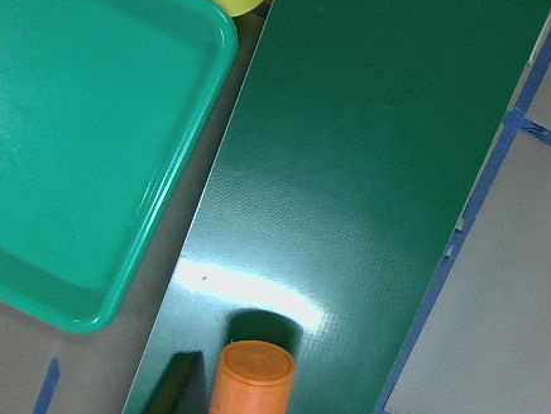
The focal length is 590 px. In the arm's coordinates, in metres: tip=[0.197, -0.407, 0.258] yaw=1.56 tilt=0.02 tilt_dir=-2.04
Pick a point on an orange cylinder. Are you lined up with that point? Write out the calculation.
Orange cylinder: at (255, 370)
Where the gripper would land: (362, 212)
Gap right in the image ≈ -0.065 m
Gap up in the image ≈ -0.090 m
Image right, in the arm's axes = (cos(yaw), sin(yaw)) = (cos(1.56), sin(1.56)) = (0.011, 1.000)
Image up, in the arm's axes = (-sin(yaw), cos(yaw)) = (-1.000, 0.011)
Move = gap right × image right + gap up × image up = -0.065 × (0.011, 1.000) + (-0.090) × (-1.000, 0.011) = (0.089, -0.066) m
Goal = tip + move = (0.197, -0.407) + (0.089, -0.066) = (0.286, -0.473) m
Distance to move = √(0.089² + (-0.066)²) = 0.111 m
Lined up (within 0.02 m)? 0.111 ≥ 0.02, so no
